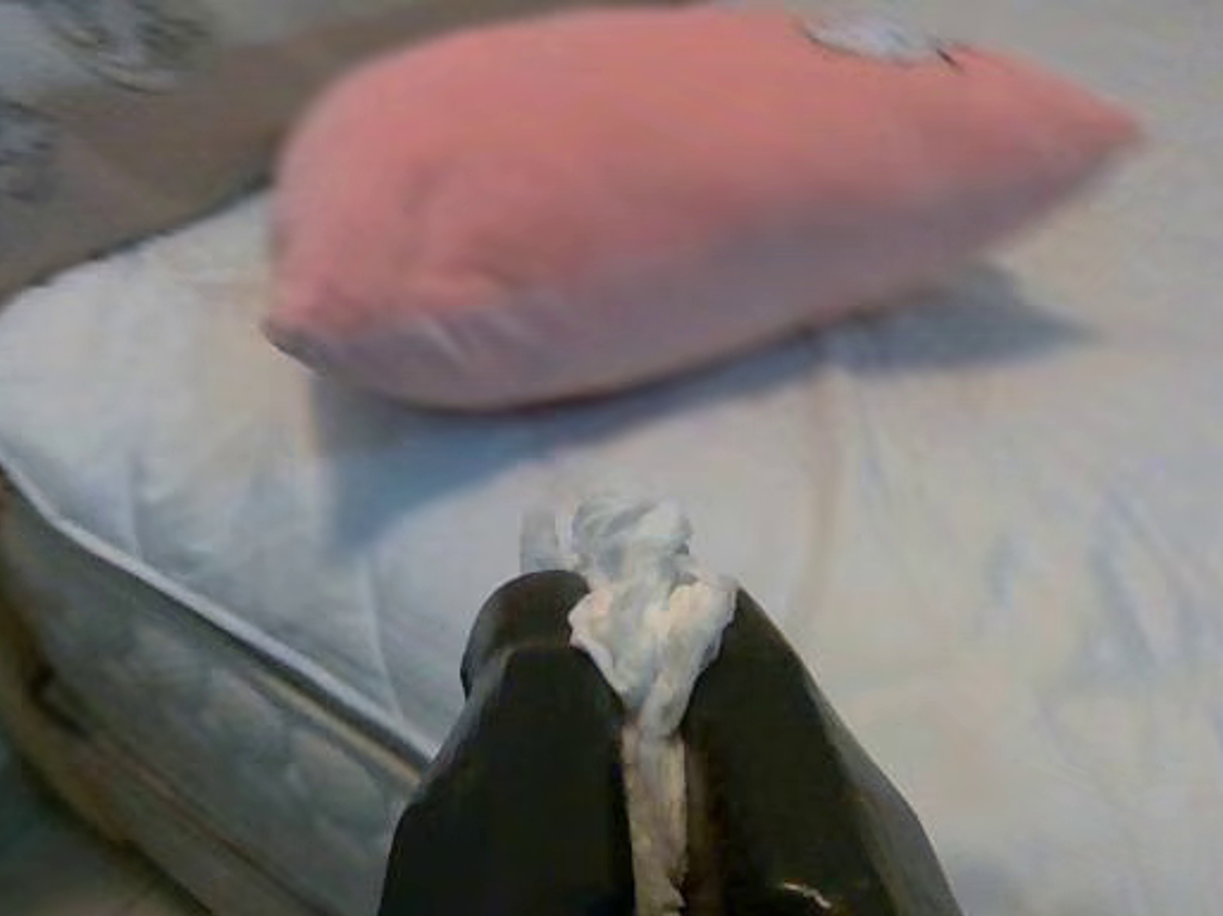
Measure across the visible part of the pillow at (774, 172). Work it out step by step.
Actual span: about 38.5 cm
Opposite edges: (274, 252), (1134, 116)
Span in pixels = sqrt((1134 - 274)^2 + (252 - 116)^2) = 871 px
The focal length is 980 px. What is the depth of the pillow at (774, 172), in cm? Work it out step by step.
Depth = focal length * actual span / span in pixels = 980 * 38.5 / 871 = 43.3 cm
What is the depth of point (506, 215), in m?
0.42
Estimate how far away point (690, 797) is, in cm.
6.6
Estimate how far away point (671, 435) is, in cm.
48.7
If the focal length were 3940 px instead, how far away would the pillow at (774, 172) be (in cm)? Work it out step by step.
Depth = focal length * actual span / span in pixels = 3940 * 38.5 / 871 = 174.2 cm
